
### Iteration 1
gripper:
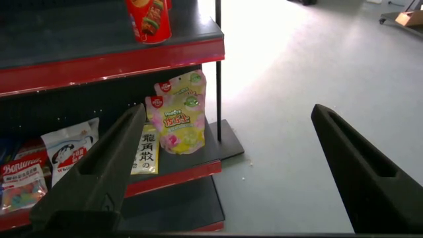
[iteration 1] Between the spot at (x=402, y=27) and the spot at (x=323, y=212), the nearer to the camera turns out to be the spot at (x=323, y=212).
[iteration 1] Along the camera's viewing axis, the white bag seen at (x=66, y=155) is 67.7 centimetres out.

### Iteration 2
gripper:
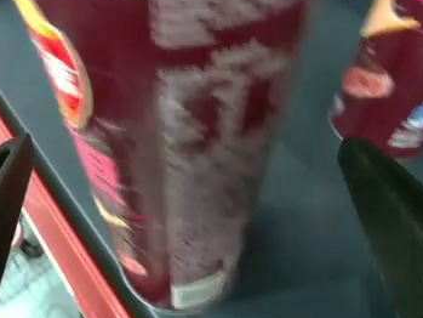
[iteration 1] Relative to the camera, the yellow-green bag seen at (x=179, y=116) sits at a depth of 65.2 centimetres.
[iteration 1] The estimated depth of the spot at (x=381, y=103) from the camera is 179.2 centimetres.

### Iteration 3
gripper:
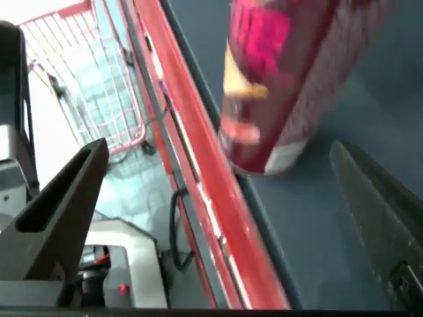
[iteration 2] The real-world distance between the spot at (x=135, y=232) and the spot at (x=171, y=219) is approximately 1.9 centimetres.

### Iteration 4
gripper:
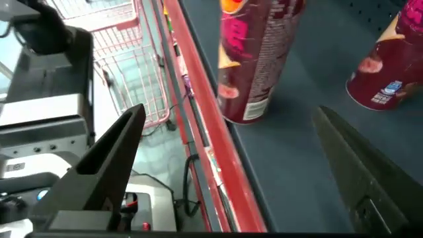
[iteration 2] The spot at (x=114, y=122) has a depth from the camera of 8.5 centimetres.
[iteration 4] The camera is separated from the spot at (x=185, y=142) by 121.4 centimetres.
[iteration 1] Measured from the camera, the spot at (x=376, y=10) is 315.8 centimetres away.
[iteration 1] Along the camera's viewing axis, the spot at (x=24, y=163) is 65.9 centimetres out.
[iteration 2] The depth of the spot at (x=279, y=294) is 21.4 centimetres.
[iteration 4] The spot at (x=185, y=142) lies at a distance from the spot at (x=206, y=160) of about 54.4 centimetres.
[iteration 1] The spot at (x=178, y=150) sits 72.8 centimetres from the camera.
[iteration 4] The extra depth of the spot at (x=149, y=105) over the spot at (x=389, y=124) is 109.1 centimetres.
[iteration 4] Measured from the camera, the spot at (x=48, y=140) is 39.7 centimetres away.
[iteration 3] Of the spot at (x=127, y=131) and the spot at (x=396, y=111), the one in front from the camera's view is the spot at (x=396, y=111).
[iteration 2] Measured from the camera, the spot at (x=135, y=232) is 13.0 centimetres away.
